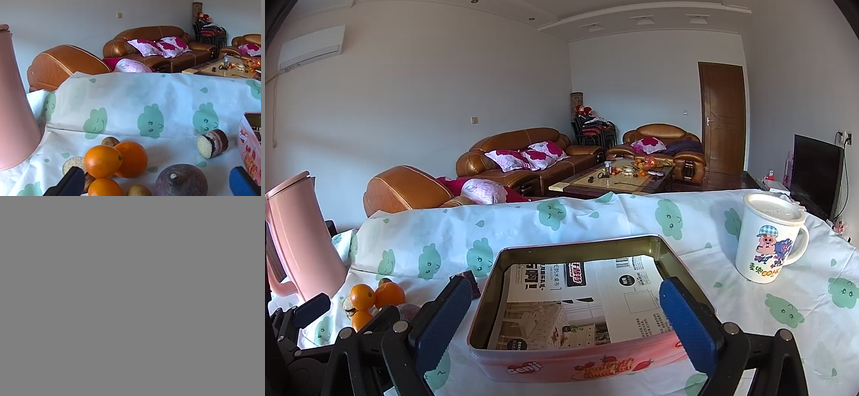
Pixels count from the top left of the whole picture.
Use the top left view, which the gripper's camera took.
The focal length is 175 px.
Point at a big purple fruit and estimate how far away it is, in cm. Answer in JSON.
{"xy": [181, 187], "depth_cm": 14.0}
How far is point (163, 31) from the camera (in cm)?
295.3
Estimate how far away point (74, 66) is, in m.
1.01
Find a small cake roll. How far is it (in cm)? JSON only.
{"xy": [213, 143], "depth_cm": 20.7}
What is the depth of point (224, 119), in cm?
27.8
